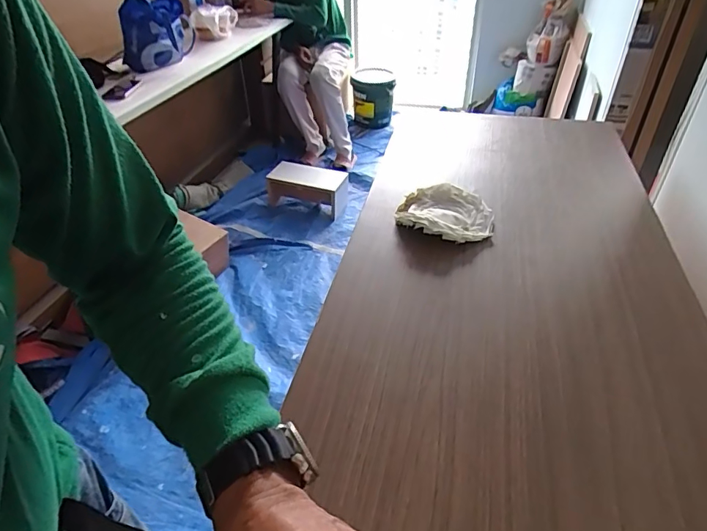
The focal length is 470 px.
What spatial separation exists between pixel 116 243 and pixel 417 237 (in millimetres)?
597

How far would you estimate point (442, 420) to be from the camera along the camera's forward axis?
576 millimetres

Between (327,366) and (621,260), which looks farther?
(621,260)

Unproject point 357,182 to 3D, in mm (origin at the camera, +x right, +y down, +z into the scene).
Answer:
(20, -443, 2523)

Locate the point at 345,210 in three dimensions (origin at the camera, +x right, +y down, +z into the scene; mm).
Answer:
(-40, -271, 2350)

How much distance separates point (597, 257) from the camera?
0.804 metres

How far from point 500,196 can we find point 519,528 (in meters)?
0.666

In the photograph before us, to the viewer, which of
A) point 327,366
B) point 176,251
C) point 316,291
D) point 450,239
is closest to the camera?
point 176,251

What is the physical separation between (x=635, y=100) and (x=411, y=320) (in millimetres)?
1545

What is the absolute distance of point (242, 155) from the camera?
2746 millimetres

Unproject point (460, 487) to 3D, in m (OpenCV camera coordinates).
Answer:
(0.116, 0.239, 0.512)

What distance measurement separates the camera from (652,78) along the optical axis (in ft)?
5.618

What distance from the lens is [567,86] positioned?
237.8 cm

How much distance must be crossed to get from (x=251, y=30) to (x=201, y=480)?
2151 millimetres

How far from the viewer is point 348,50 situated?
2.584 meters

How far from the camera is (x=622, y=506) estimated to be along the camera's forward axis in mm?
495

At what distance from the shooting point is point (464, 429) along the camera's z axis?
1.863ft

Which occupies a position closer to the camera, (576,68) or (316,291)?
(316,291)

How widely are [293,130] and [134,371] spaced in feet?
8.356

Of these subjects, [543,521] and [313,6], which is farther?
[313,6]

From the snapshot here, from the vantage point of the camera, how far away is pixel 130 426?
147.6cm

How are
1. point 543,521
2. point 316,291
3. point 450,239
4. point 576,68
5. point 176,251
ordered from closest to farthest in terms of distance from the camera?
point 176,251 < point 543,521 < point 450,239 < point 316,291 < point 576,68

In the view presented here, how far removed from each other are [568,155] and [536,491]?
2.654ft
